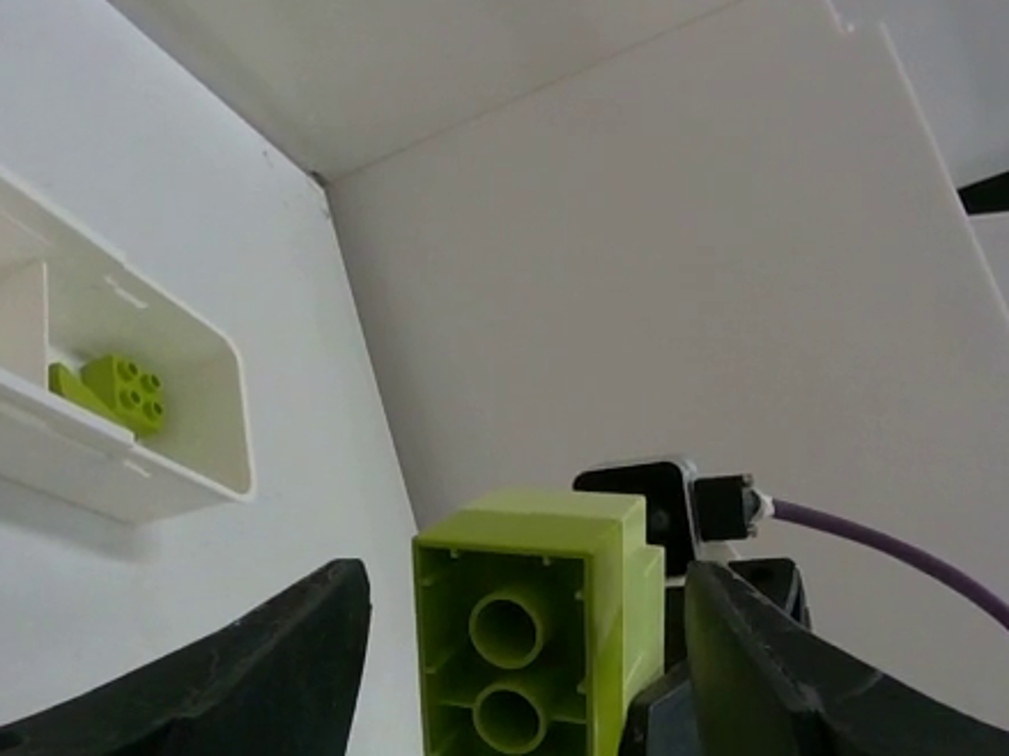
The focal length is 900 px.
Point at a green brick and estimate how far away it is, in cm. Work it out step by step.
Position in the image: (132, 391)
Edges: (101, 357), (161, 426)
Size in the image = √((161 - 101)² + (426 - 357)²) = 91 px
True size ≈ 4.2 cm
Distance from the camera = focal length × true size / size in the image = 900 × 4.2 / 91 = 41.5 cm
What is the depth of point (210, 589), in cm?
47.9
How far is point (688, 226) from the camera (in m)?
0.82
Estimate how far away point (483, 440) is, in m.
0.84
